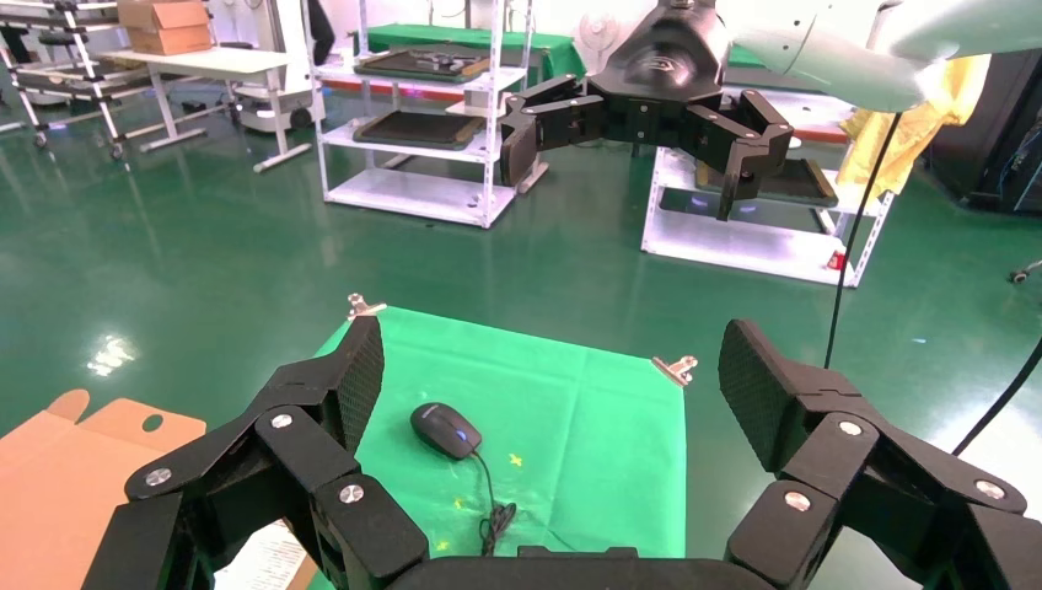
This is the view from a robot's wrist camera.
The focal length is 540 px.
true distance the cardboard box at pixel column 70, row 457 to the black mouse at pixel column 442, row 429: 0.464 m.
the black mouse major axis length: 0.097 m.
the black mouse_width: 0.057 m.
